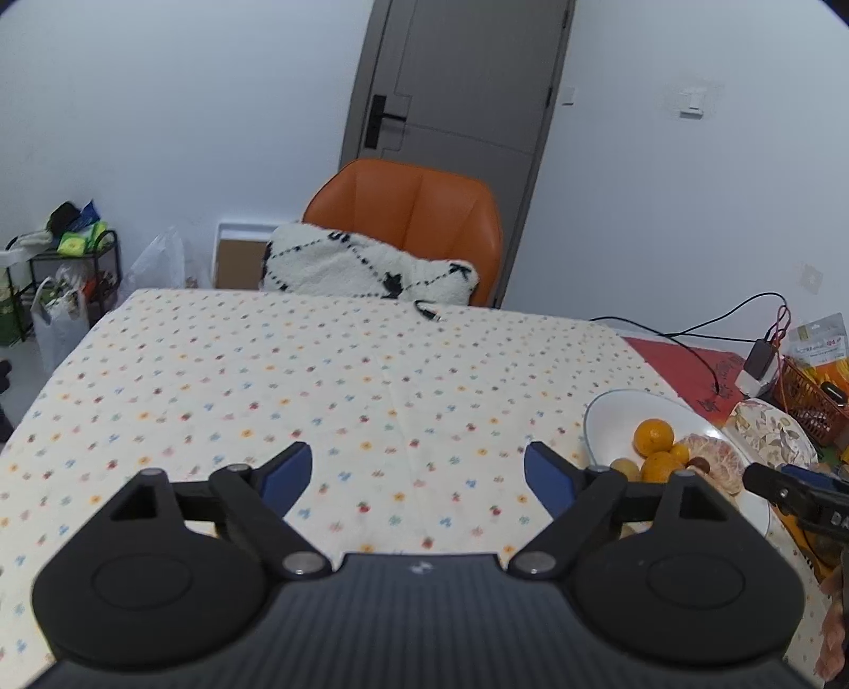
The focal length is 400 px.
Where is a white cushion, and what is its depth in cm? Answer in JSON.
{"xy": [361, 264], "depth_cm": 83.4}
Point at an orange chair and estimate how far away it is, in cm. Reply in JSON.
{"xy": [408, 211], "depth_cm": 94.0}
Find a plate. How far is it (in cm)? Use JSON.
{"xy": [615, 414], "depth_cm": 34.0}
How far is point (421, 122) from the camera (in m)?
1.467
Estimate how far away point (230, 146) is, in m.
1.339
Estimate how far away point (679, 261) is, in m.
0.952
